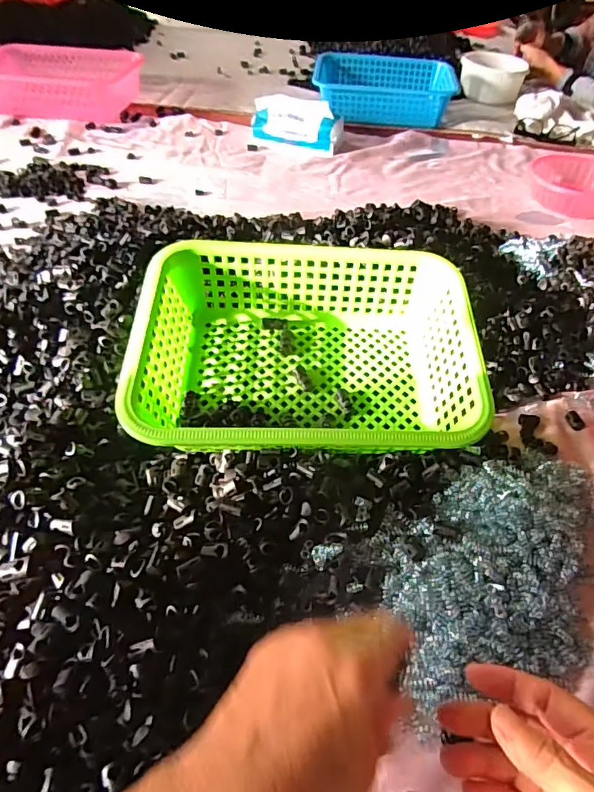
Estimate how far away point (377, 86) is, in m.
1.03
